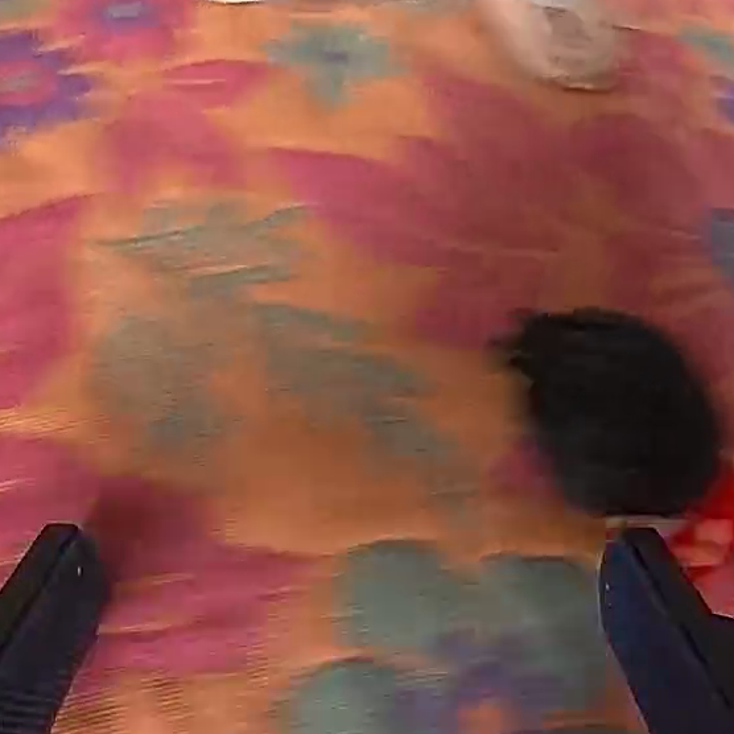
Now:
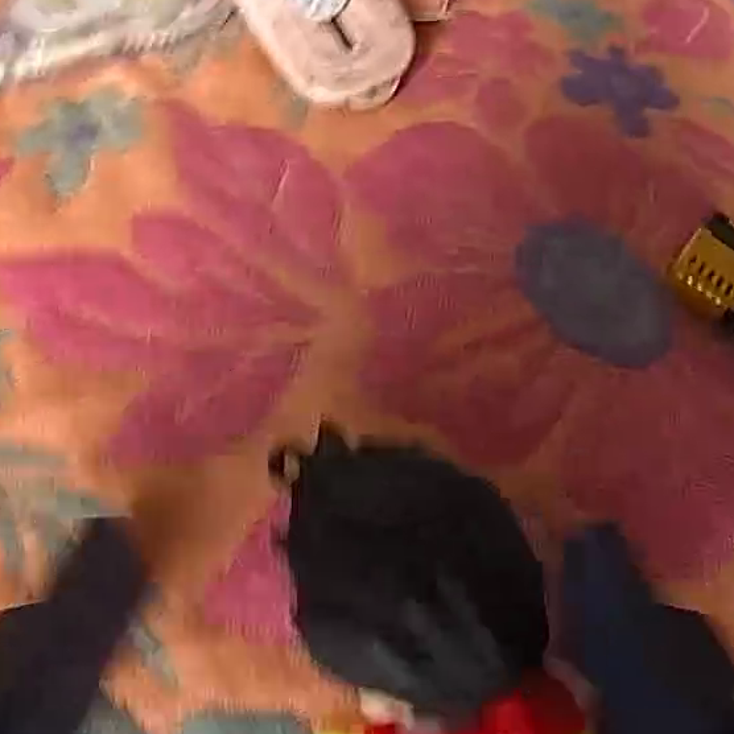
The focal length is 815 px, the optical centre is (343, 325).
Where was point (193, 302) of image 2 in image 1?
[460, 217]
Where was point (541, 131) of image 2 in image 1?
[704, 137]
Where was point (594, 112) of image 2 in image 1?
out of view
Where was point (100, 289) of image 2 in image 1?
[377, 192]
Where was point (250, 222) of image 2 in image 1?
[497, 161]
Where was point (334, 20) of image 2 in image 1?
[559, 10]
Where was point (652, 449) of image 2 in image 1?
out of view
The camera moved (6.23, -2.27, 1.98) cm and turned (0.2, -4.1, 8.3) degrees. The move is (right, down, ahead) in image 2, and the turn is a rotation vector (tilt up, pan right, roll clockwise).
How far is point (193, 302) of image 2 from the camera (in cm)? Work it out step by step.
Same point in image 1: (460, 217)
Lens distortion: small
Corrected for the turn = (460, 217) rotated by (-0.2, 4.1, -8.3) degrees = (503, 198)
Shift in x = 503 − 193 = 310 px
Pixels from centre = 503 − 343 = 160 px
Depth = (focal length × move right − pixels from centre × move ahead) ÷ shift = (815 × 6.23 − 160 × 1.98) ÷ 310 = (5077.45 − 316.8) ÷ 310 = 4760.65 ÷ 310 = 15.4 cm
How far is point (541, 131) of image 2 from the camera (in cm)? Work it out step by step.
Same point in image 1: (704, 137)
Lens distortion: too large to triangulate
Depth by eye ≈ 18.1 cm
